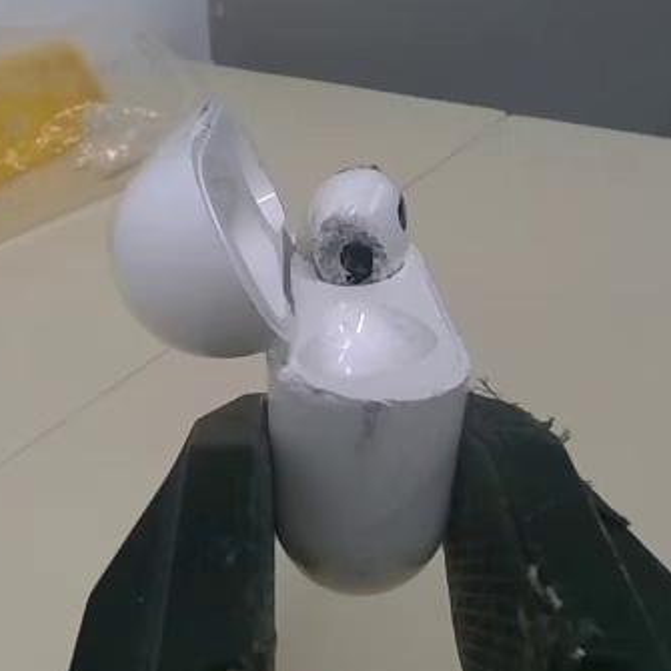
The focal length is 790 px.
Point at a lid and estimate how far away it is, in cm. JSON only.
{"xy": [203, 247], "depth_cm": 7.2}
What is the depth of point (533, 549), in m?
0.06
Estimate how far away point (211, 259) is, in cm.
7.2
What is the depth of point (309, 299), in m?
0.08
